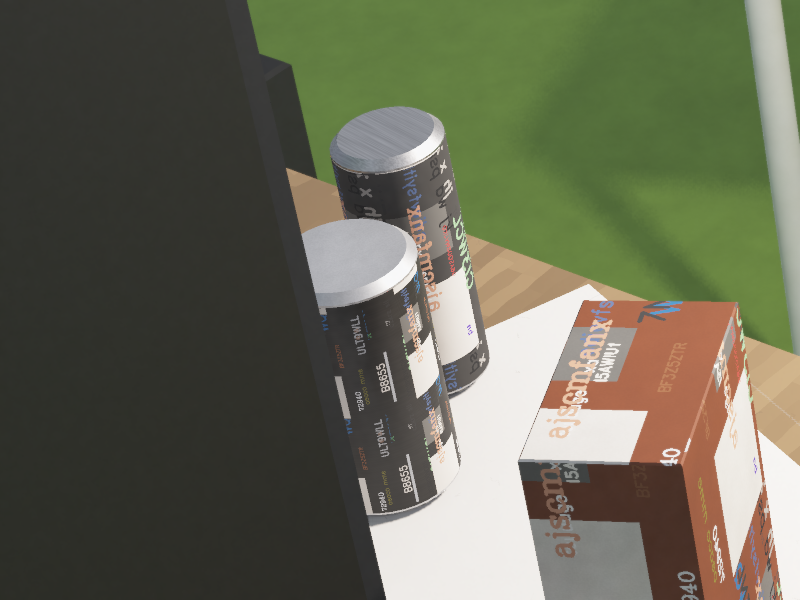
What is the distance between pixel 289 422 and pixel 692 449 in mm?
152

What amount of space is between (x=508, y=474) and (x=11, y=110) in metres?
0.474

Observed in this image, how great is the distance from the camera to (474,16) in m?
3.521

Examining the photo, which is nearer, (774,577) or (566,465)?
(566,465)

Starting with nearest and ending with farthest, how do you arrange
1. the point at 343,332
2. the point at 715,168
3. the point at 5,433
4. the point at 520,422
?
the point at 5,433
the point at 343,332
the point at 520,422
the point at 715,168

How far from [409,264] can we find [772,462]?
0.186 m

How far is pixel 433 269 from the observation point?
152.1 centimetres

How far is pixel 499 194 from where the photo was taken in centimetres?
321.7

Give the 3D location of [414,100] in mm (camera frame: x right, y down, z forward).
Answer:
(15, -203, 3397)

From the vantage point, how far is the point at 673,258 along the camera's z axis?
3070 millimetres

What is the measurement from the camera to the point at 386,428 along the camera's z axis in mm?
1464

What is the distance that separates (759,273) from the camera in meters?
3.024

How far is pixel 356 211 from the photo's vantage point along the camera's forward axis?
4.952 ft

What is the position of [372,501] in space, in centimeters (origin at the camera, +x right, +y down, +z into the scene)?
(-1.2, 9.0, 148.6)

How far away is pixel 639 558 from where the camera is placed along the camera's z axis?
126.2 centimetres

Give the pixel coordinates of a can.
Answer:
(384, 362)

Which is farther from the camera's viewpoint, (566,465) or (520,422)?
(520,422)

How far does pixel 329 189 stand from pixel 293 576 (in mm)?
519
